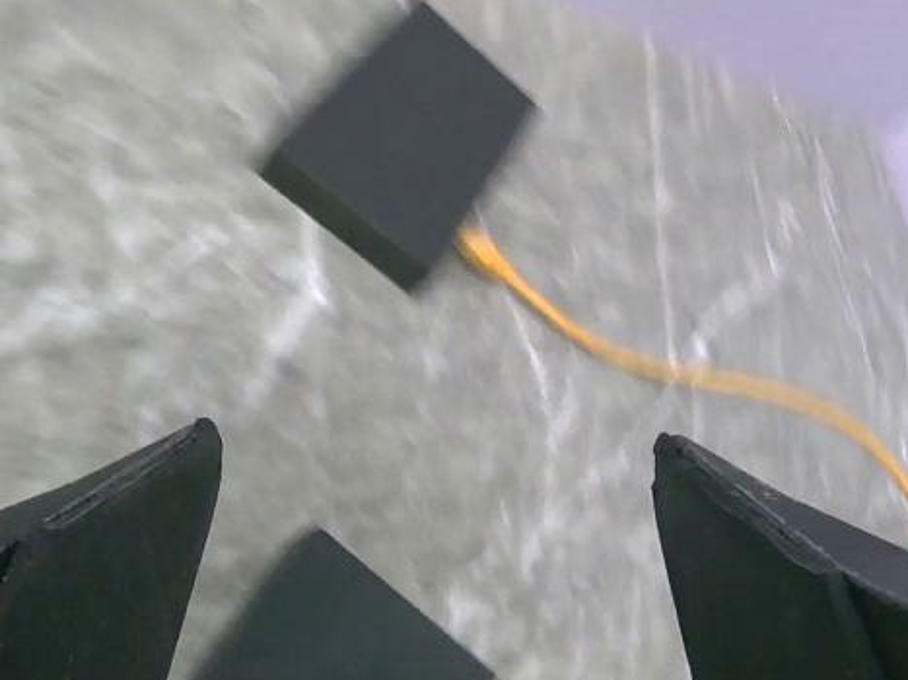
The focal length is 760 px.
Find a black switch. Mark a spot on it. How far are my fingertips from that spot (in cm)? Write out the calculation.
Where the fingertips would meet: at (433, 447), depth ~ 14.9 cm
Black switch: at (385, 162), depth ~ 37.7 cm
Forward = object depth - fingertip depth = 37.7 - 14.9 = 22.8 cm
Right of the fingertips ~ -3.3 cm
Down from the fingertips ~ -11.4 cm
Straight-line distance = sqrt(forward**2 + right**2 + down**2) = sqrt(22.8**2 + (-3.3)**2 + (-11.4)**2) = 25.7 cm
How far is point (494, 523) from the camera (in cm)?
36.4
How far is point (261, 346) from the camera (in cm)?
33.4
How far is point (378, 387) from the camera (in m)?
0.357
